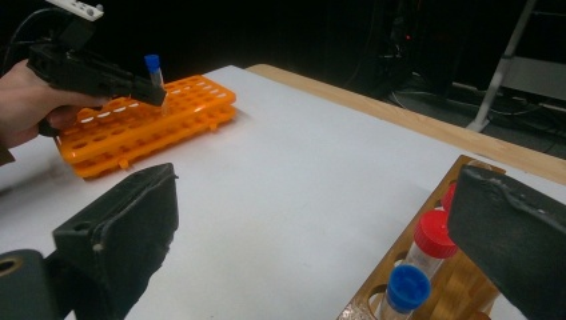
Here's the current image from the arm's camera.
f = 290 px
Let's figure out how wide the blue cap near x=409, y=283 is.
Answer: 2.0 cm
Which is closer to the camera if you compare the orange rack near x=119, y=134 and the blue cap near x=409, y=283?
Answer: the blue cap
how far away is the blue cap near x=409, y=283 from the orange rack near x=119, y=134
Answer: 38.0 cm
